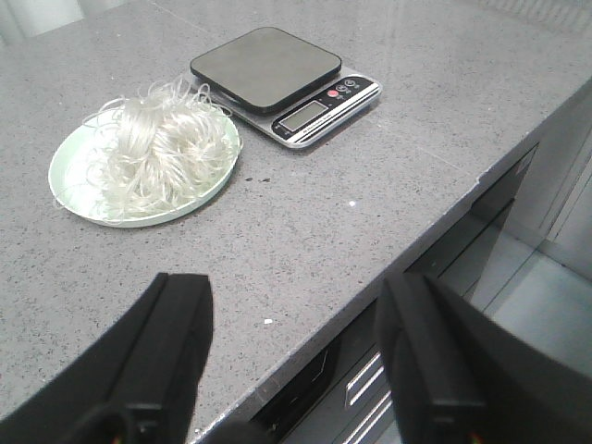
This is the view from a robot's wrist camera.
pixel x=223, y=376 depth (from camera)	0.312 m
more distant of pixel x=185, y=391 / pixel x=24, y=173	pixel x=24, y=173
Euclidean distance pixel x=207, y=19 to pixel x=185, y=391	0.697 m
